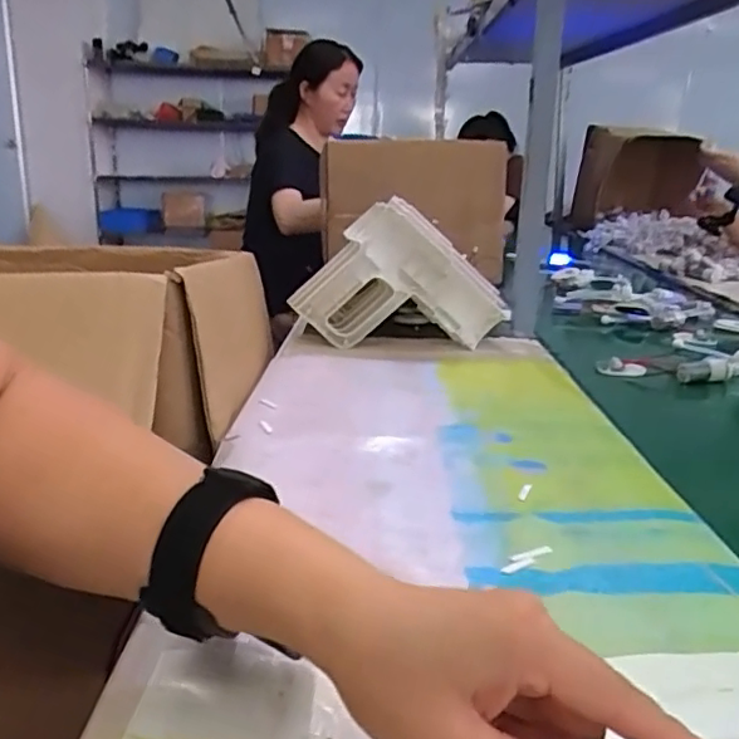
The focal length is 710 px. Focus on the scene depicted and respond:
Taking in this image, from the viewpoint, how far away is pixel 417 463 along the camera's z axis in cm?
57.4

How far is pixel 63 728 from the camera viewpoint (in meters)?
0.62

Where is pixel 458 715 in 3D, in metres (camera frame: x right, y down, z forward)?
(0.027, 0.107, 0.219)

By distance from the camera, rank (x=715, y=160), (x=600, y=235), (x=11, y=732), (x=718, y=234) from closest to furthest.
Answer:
(x=11, y=732) < (x=715, y=160) < (x=718, y=234) < (x=600, y=235)

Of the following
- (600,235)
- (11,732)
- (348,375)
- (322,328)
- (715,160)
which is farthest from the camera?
(600,235)

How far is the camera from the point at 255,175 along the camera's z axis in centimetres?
189.9

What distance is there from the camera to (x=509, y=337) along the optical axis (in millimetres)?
994

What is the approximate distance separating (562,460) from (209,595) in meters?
0.37

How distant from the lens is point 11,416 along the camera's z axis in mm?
304

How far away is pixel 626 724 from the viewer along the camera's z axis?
0.22 meters

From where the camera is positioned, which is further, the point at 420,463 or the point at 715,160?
the point at 715,160

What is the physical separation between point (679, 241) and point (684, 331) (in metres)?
0.87

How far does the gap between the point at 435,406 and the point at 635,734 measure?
483 mm

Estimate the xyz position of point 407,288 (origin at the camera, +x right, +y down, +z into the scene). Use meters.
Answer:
(0.048, -0.102, 0.891)

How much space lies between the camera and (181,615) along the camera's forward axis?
0.965 ft

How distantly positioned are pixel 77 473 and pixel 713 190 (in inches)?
69.47

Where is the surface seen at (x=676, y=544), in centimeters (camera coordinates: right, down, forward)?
(19.3, 11.0, 44.6)

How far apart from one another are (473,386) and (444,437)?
0.479ft

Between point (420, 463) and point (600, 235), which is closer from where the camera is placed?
point (420, 463)

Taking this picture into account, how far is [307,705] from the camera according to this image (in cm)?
31.8

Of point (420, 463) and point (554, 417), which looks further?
point (554, 417)

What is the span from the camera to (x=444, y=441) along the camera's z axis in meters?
0.61

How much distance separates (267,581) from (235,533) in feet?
0.07
